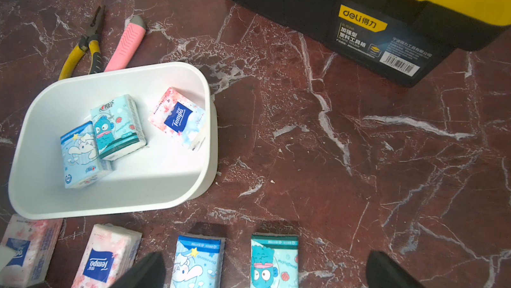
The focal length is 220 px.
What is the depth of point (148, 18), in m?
0.382
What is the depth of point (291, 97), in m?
0.310
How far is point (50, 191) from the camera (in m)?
0.282
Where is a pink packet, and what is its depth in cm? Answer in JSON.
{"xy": [110, 251], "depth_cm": 25.3}
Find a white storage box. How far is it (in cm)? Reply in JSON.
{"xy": [164, 175], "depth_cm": 29.8}
